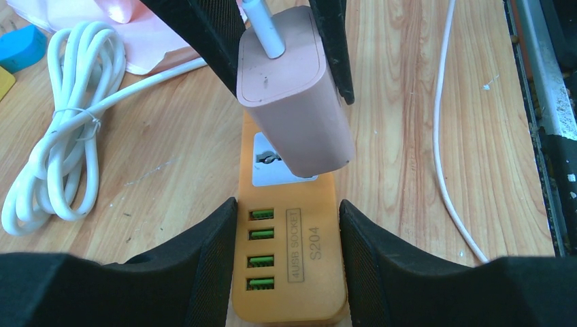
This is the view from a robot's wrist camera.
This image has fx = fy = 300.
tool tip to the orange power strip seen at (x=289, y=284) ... 1.6 in
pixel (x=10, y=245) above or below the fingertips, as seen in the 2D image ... below
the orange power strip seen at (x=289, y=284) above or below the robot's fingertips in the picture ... below
